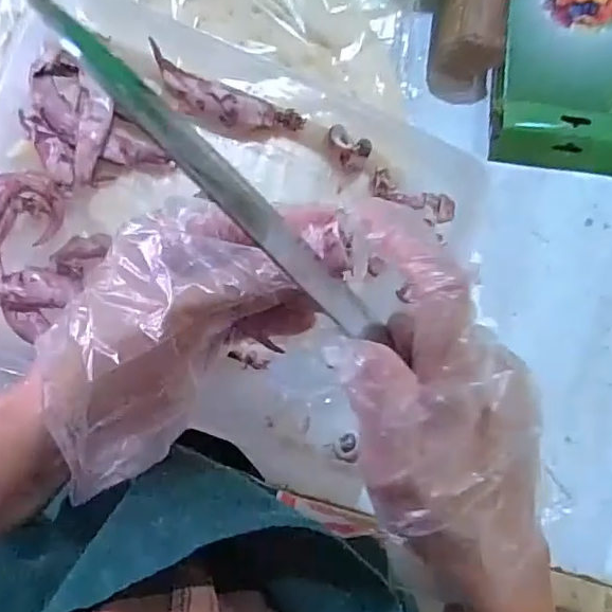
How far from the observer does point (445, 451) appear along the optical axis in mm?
235

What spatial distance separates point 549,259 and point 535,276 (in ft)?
0.06

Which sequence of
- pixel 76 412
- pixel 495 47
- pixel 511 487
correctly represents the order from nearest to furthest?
1. pixel 76 412
2. pixel 511 487
3. pixel 495 47

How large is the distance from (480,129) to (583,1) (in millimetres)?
119

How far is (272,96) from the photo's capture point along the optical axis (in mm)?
404

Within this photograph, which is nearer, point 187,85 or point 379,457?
point 379,457

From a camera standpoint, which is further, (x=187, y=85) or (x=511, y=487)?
(x=187, y=85)

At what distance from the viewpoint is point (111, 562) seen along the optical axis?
0.21 meters

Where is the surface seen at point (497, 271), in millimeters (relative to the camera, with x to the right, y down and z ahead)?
(145, -25, 495)

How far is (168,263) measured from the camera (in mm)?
250

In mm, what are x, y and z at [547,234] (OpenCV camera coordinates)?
(188, -54, 512)

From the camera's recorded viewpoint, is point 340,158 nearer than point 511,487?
No

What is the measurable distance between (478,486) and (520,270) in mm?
291

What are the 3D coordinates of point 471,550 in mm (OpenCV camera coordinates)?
(65, 98, 246)

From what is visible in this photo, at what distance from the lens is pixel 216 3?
413 mm

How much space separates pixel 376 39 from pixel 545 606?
353 millimetres

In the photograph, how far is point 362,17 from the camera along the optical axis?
0.43m

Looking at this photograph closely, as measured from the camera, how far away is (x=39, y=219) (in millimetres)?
369

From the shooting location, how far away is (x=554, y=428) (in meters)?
0.50

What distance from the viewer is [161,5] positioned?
15.88 inches

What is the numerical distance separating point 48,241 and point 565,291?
1.275ft

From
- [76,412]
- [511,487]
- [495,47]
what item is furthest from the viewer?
[495,47]
